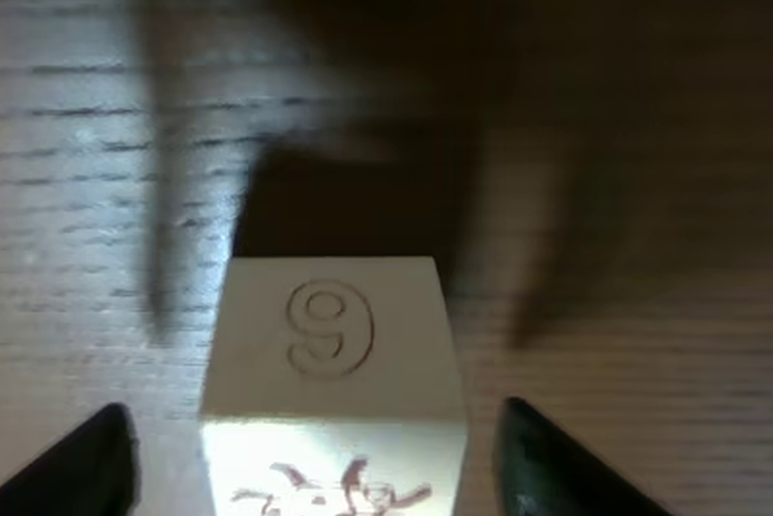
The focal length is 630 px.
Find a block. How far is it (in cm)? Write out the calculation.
Pixel: (333, 416)
Endpoints: (202, 406), (464, 406)
Size in the image = 464 - 202 = 262 px
Actual size ≈ 3.0 cm
Depth = focal length · actual size / size in the image = 630 · 3.0 / 262 = 7.2 cm
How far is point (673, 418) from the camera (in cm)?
11.5
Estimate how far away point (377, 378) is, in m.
0.073
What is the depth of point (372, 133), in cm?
8.3
